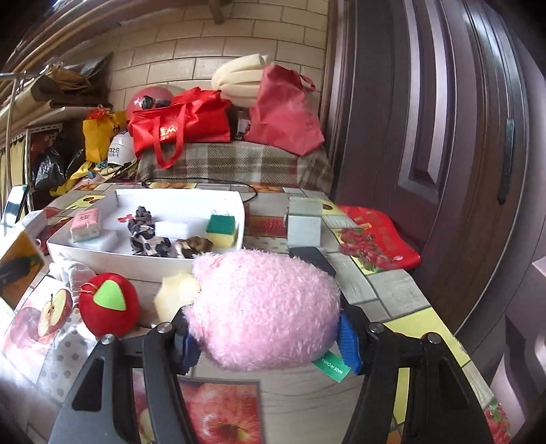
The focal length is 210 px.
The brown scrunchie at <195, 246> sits 26.4 centimeters from the camera.
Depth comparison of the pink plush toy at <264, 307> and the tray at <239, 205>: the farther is the tray.
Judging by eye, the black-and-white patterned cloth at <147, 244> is 23.6 centimeters from the camera.
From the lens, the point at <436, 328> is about 17.4 centimeters away.
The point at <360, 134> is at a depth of 65.1 centimeters.
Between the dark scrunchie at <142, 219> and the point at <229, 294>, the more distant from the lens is the dark scrunchie at <142, 219>.
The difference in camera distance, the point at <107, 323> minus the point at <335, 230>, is -26.9 centimeters.
